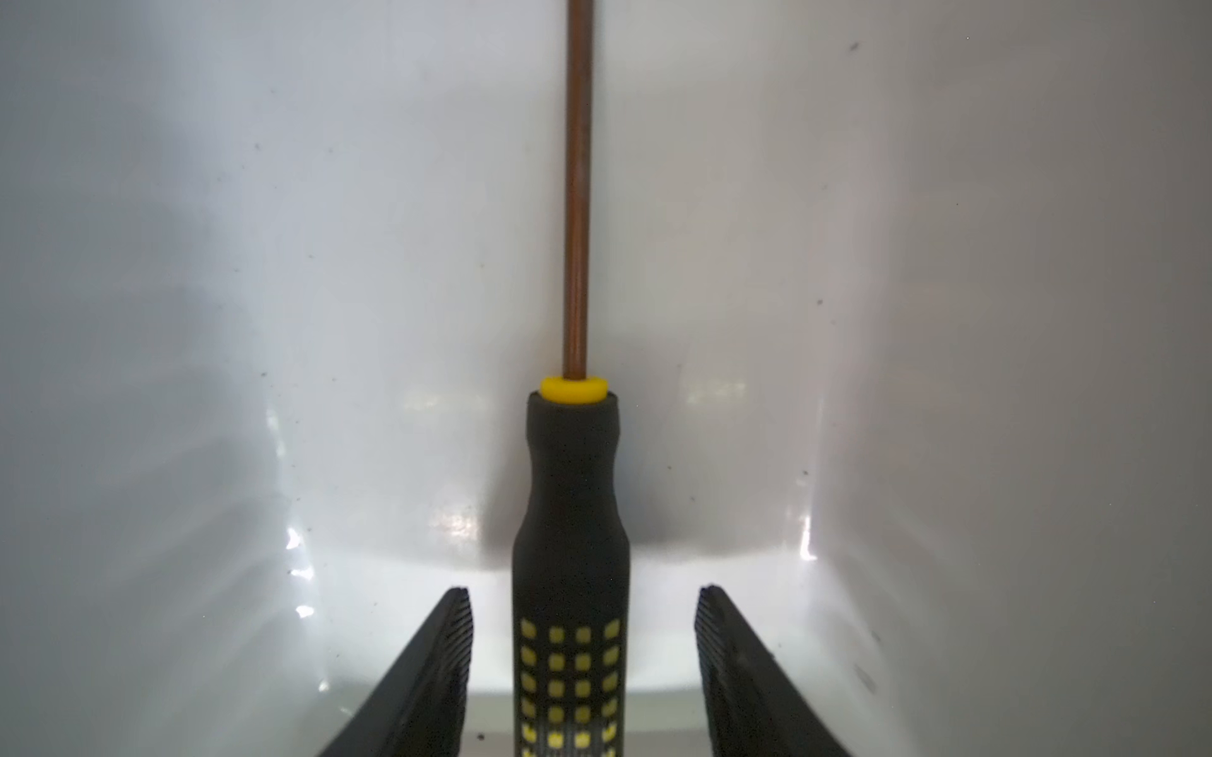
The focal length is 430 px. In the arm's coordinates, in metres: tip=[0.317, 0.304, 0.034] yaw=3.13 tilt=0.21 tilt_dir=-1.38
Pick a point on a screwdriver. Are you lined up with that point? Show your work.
Screwdriver: pixel (570, 499)
Where the gripper would land: (591, 611)
Offset right in the picture ≈ -0.004 m
Offset up in the picture ≈ 0.025 m
Picture right, in the arm's axes = (cos(yaw), sin(yaw)) = (cos(3.13), sin(3.13)) = (-1.000, 0.012)
Picture up, in the arm's axes = (-sin(yaw), cos(yaw)) = (-0.012, -1.000)
Move = offset right × picture right + offset up × picture up = -0.004 × (-1.000, 0.012) + 0.025 × (-0.012, -1.000) = (0.004, -0.025) m
Goal = tip + move = (0.317, 0.304) + (0.004, -0.025) = (0.321, 0.279) m
Length of the move = √(0.004² + (-0.025)²) = 0.025 m
Lined up (within 0.02 m)? 0.025 ≥ 0.02, so no
